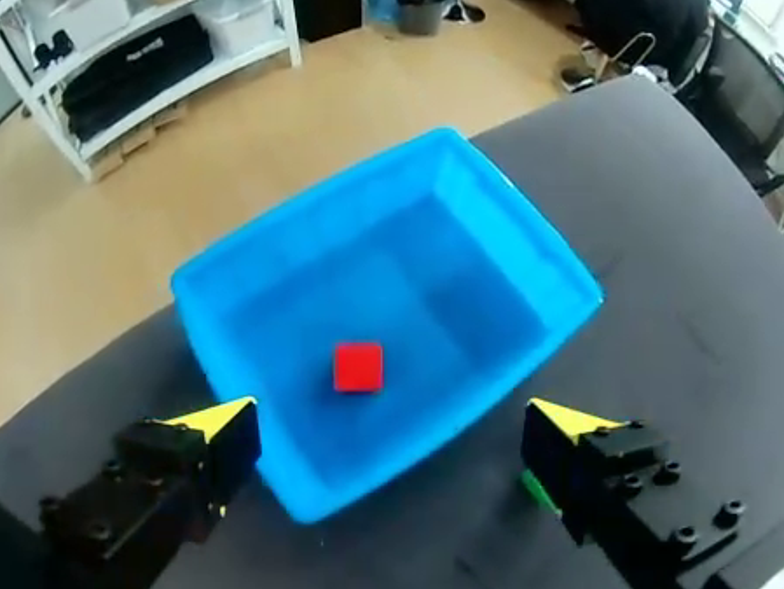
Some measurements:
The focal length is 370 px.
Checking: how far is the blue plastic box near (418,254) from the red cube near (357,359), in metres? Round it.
0.10 metres
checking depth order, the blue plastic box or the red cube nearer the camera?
The red cube
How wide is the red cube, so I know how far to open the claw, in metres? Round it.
0.03 metres
